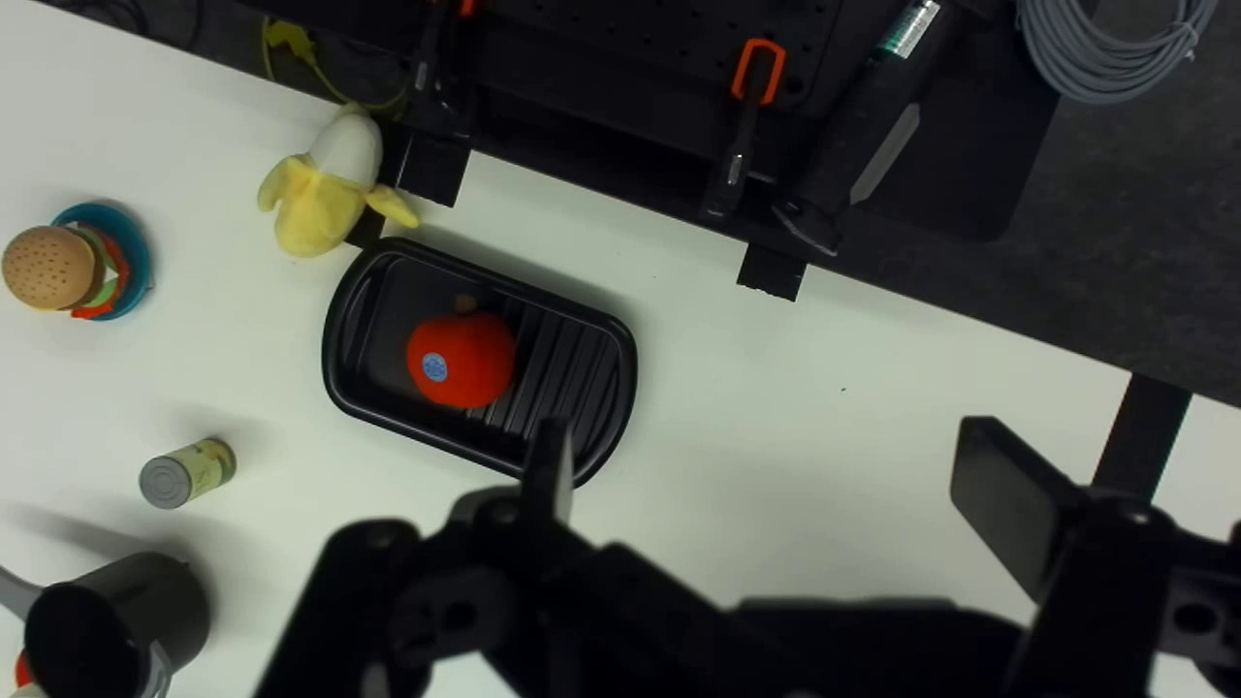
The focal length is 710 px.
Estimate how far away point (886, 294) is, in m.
0.573
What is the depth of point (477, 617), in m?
0.115
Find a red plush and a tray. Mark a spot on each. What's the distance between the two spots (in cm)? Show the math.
Red plush: pixel (470, 360), depth ≈ 52.3 cm
Tray: pixel (570, 365), depth ≈ 58.3 cm
Offset across the image ≈ 6.9 cm
Depth offset = 58.3 - 52.3 = 6.0 cm
Distance = √(offset across the image² + depth offset²) = √(6.9² + 6.0²) = 9.1 cm
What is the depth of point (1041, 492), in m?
0.127
